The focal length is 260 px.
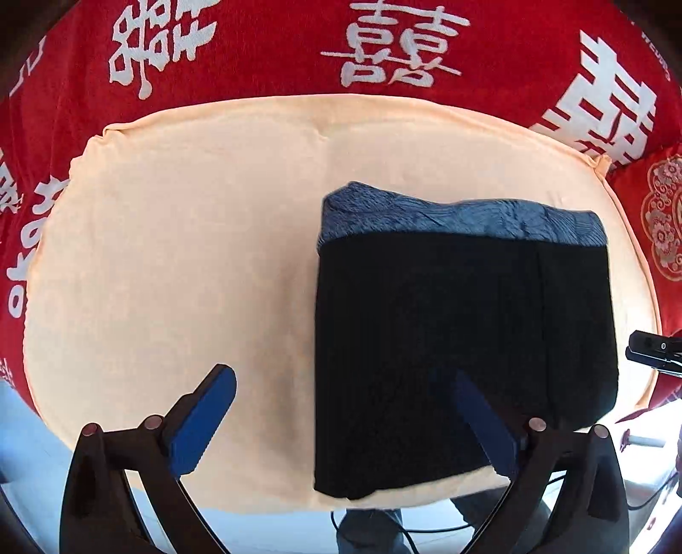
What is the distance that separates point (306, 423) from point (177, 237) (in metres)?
0.22

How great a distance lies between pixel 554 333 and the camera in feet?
0.47

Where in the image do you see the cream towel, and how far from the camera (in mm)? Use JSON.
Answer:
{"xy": [179, 255], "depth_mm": 227}

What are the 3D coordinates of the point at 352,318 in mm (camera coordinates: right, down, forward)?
(6, 17, 147)

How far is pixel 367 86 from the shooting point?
26.1 cm

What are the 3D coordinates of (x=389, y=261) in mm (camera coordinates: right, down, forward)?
(28, -16, 150)

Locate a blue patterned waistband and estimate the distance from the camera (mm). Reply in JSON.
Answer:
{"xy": [460, 217], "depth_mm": 155}

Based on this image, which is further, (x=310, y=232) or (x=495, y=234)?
(x=310, y=232)

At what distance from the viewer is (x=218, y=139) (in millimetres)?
266

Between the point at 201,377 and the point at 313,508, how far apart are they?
169mm

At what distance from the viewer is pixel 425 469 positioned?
0.13 meters

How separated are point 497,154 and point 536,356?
287mm

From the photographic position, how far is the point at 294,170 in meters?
0.27

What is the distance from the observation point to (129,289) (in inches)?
8.32

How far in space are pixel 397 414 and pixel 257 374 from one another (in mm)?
125

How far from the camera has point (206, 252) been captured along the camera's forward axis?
23.1cm

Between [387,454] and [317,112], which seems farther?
[317,112]

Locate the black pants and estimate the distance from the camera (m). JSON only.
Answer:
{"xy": [460, 336], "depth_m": 0.143}

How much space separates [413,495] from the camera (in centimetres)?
19.2
